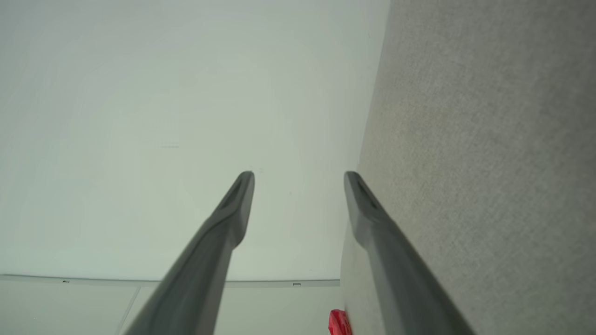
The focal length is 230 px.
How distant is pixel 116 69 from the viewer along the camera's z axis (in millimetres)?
535

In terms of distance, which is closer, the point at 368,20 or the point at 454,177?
the point at 454,177

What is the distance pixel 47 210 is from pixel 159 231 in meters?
0.42

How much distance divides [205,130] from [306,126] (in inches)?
11.12

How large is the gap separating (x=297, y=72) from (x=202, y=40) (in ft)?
0.74

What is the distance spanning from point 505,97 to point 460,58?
0.05m

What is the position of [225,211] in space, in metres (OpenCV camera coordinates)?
(-0.027, 0.018, 0.085)

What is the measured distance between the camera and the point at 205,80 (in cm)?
55.5

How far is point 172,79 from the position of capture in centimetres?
55.2

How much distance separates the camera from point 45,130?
624mm

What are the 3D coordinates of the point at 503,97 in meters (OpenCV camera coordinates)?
(0.127, -0.041, 0.134)

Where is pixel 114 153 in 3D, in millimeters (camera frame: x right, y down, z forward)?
(-556, -34, 675)

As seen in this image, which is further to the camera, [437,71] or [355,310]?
[355,310]

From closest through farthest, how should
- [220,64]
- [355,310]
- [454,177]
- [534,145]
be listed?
[534,145] → [454,177] → [355,310] → [220,64]

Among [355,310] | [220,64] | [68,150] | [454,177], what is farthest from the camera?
[68,150]

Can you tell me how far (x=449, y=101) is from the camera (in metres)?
0.18

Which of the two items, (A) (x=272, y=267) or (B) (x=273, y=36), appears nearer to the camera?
(B) (x=273, y=36)

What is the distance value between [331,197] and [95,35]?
0.77 metres

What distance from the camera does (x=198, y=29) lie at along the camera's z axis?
1.603 feet

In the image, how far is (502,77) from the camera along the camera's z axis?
134 millimetres

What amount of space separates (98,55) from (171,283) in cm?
69.4

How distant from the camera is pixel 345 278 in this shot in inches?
22.88

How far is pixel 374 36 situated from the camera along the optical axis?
49.8 centimetres
